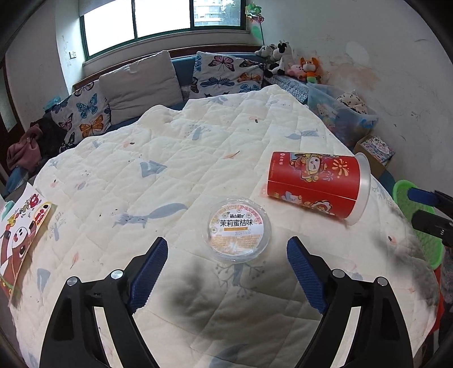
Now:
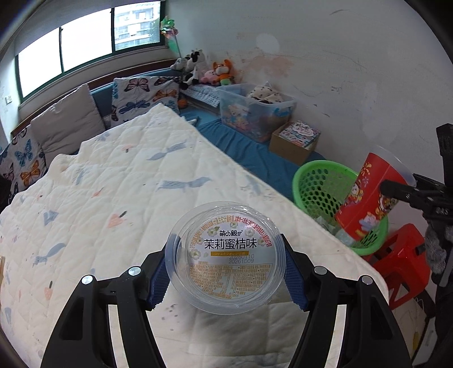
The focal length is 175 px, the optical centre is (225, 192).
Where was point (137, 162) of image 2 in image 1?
[273, 136]
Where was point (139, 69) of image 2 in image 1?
[218, 48]
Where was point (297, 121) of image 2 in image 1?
[376, 136]
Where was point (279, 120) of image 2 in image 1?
[363, 131]
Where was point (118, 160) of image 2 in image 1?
[248, 128]
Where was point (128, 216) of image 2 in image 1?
hidden
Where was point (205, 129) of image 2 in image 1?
hidden
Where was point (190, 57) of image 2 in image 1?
[276, 47]
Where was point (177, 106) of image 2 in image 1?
hidden
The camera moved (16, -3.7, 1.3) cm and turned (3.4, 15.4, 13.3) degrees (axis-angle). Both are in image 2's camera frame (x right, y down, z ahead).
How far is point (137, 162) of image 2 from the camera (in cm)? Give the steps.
Match in image 1: (273, 136)
Lens distortion: too large to triangulate
Estimated depth ≈ 31.8 cm
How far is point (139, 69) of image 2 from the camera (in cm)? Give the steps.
Match in image 1: (218, 48)
Lens distortion: too large to triangulate
Estimated depth ≈ 130.6 cm
